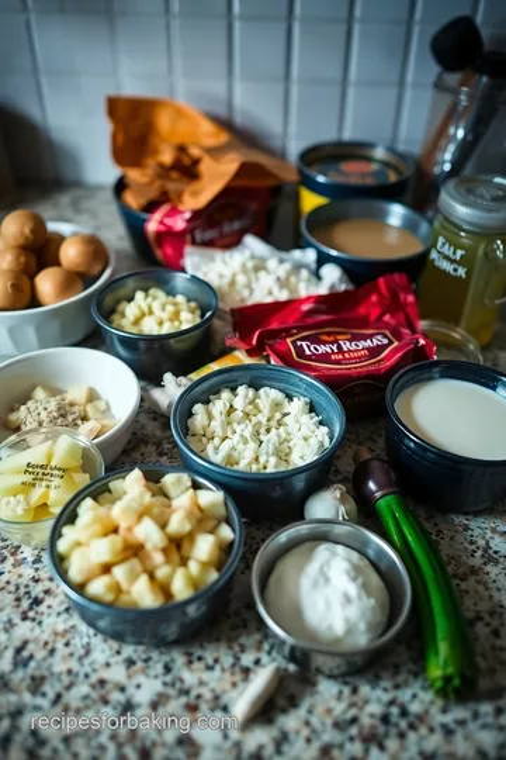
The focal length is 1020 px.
Is the small bowl of diced cheese at pixel (148, 553) small enough across to fit a 23 cm opening?
(a) No
(b) Yes
(b) Yes
Do you know how wide the blue bowl of white cheese at pixel (260, 435) is?
(a) 8.3 cm
(b) 11.8 cm
(b) 11.8 cm
Which one is less deep in the scene, the metal can with lid at pixel (352, 173) or the small bowl of diced cheese at pixel (148, 553)?
(a) the small bowl of diced cheese
(b) the metal can with lid
(a) the small bowl of diced cheese
Work out how long the metal can with lid at pixel (352, 173) is.
(a) 3.5 cm
(b) 6.2 cm
(c) 18.8 cm
(d) 10.8 cm
(d) 10.8 cm
